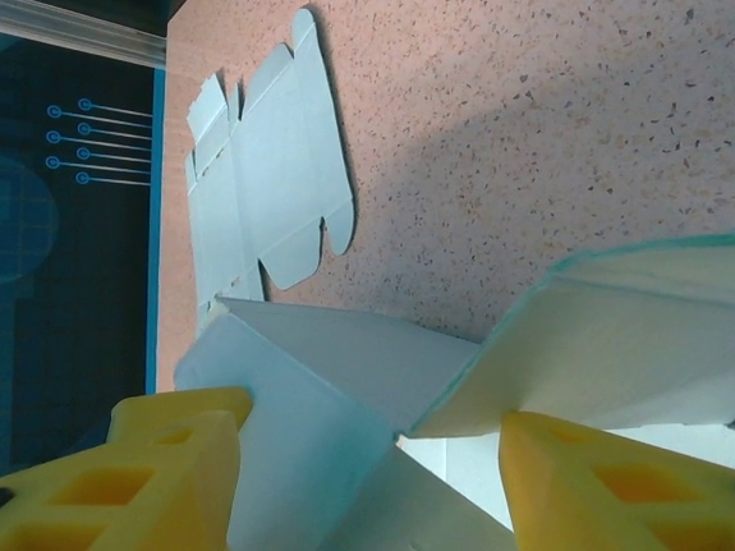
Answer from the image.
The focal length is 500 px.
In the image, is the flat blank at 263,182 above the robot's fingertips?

Yes.

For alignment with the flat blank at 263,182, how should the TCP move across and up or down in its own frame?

9.1 centimeters left; 7.4 centimeters down.

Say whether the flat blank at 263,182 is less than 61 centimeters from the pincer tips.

Yes.

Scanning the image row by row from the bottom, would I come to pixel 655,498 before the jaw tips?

Yes.

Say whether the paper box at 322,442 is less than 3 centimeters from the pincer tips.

Yes.

